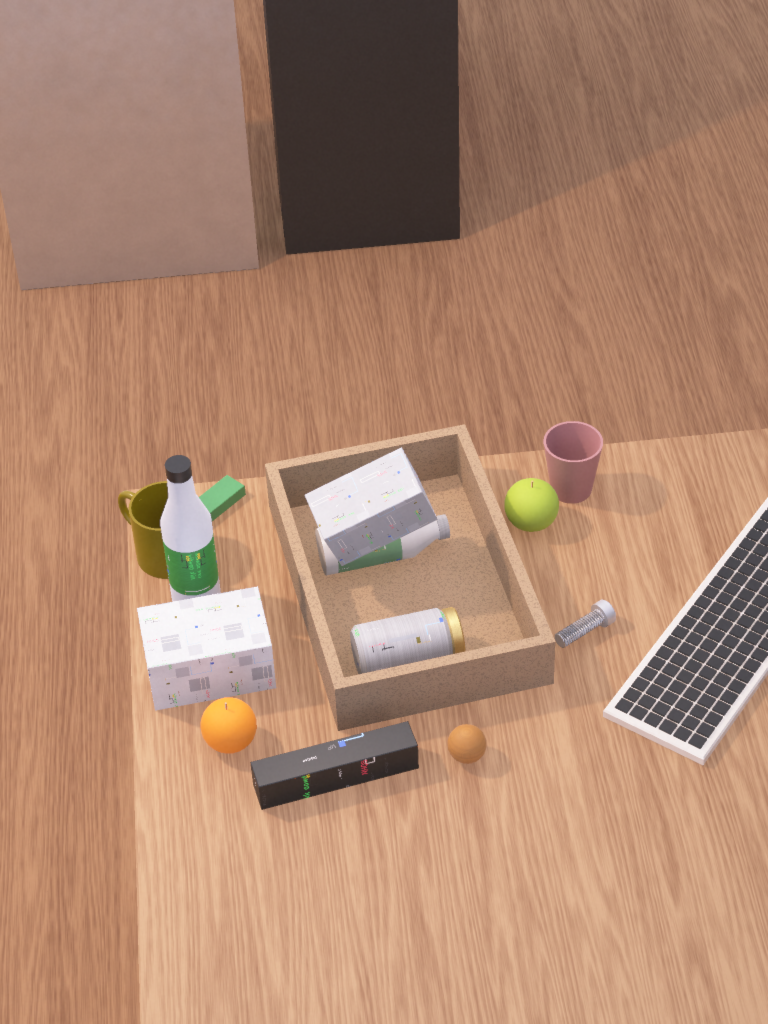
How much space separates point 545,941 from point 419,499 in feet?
1.800

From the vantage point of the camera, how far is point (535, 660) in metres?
2.428

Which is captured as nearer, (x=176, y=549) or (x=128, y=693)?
(x=176, y=549)

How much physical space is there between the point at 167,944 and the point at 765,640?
2.576ft

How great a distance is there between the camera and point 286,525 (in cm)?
255.9

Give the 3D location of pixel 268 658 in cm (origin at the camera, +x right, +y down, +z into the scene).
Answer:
(-13.3, 16.9, 243.5)

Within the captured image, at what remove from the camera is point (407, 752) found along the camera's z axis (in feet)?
7.738

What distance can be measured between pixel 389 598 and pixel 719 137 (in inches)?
79.80

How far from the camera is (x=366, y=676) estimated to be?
2.386m

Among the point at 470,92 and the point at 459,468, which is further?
the point at 470,92

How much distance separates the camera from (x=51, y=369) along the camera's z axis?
3.836m

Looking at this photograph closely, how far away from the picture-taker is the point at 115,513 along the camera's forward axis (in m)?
3.571

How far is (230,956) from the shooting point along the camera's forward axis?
2.220 metres

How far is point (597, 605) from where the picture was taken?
2.511m

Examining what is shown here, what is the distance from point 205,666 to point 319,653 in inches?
5.30

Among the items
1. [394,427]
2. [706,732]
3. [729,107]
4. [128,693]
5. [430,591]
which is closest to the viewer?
[706,732]

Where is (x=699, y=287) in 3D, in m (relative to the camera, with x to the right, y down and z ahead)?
(0.590, -0.420, 3.941)
